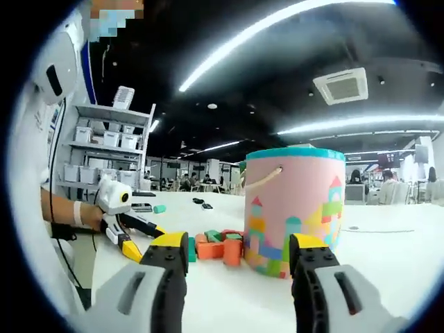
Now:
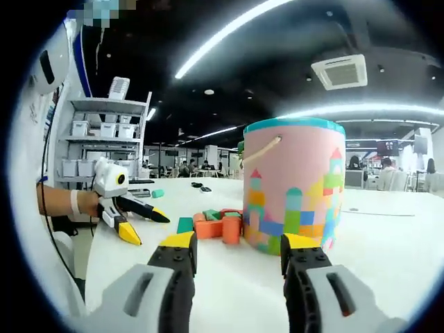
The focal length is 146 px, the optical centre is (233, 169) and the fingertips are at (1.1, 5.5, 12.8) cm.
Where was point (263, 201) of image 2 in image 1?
[263, 227]
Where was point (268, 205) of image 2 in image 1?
[268, 232]
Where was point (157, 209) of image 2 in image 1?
[160, 228]
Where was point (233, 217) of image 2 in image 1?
[234, 239]
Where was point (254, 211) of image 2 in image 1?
[254, 236]
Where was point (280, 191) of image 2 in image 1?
[280, 219]
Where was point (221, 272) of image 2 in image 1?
[221, 292]
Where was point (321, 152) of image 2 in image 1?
[321, 182]
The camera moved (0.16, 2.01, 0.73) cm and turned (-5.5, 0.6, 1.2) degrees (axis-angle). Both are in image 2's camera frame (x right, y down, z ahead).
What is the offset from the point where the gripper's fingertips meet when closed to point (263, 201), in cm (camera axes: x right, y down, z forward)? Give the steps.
In image 1: (263, 227)
Lens distortion: too large to triangulate
Depth ~ 19.8 cm
Right of the camera = (x - centre x) * depth / focal length = (263 - 233) * 19.8 / 146 = 4.1 cm
Down from the camera = (y - centre y) * depth / focal length = (201 - 169) * 19.8 / 146 = 4.3 cm
Offset = (right, down, depth) - fingertips = (4.1, 4.3, 19.8) - (1.1, 5.5, 12.8) = (3.0, -1.2, 7.0) cm
Would closing now pinch that exact spot? no
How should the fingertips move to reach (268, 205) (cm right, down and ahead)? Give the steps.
In image 1: (268, 232)
Lens distortion: too large to triangulate
Depth ~ 19.1 cm
Right of the camera ~ 4.8 cm
Down from the camera ~ 4.9 cm
Offset = (right, down, depth) - fingertips = (4.8, 4.9, 19.1) - (1.1, 5.5, 12.8) = (3.7, -0.6, 6.3) cm
Would closing now pinch that exact spot? no
